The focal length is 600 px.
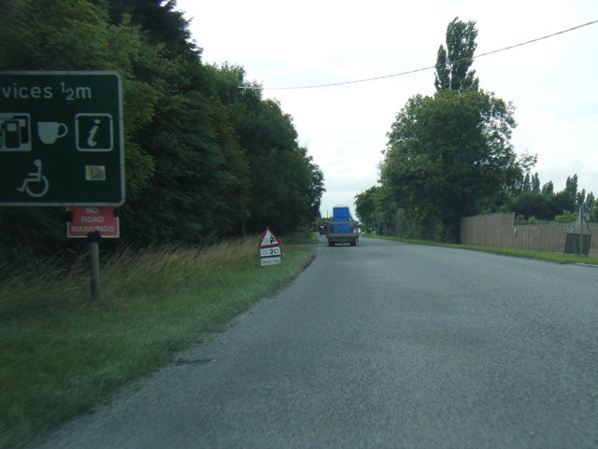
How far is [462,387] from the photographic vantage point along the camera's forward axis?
212 inches

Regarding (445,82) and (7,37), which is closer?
(7,37)

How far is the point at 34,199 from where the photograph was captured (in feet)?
31.3

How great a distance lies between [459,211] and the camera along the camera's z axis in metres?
56.9

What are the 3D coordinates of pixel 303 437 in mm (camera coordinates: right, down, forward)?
(29, 1472, 4164)

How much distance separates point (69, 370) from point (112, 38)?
10.6 metres

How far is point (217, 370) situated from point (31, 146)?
17.9ft

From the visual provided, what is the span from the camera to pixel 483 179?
179ft

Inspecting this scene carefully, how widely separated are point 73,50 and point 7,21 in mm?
2826

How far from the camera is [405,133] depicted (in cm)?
5784

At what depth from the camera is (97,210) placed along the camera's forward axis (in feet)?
34.5

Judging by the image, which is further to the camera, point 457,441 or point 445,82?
point 445,82

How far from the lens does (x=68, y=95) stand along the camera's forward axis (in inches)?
377

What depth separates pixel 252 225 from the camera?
46.1m

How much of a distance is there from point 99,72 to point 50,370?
5.53 m

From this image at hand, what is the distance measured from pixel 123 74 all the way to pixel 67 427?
1065cm

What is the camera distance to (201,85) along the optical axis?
2748 centimetres

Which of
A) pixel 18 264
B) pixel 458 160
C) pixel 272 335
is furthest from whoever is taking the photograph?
pixel 458 160

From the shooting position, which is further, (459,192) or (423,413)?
(459,192)

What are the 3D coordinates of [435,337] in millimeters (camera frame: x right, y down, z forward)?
(1781, 1471, 7840)

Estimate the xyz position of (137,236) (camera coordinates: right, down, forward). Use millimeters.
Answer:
(-5491, 414, 20531)

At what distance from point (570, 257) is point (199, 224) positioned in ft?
53.7

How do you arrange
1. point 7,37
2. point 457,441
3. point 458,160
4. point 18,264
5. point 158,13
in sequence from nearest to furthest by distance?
point 457,441 < point 7,37 < point 18,264 < point 158,13 < point 458,160
